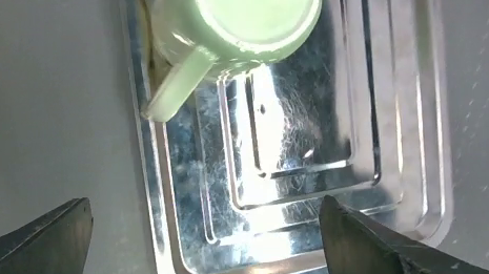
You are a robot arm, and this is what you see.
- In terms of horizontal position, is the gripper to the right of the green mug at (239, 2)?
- No
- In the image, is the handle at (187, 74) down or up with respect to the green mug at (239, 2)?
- Down
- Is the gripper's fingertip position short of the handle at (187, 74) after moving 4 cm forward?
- Yes
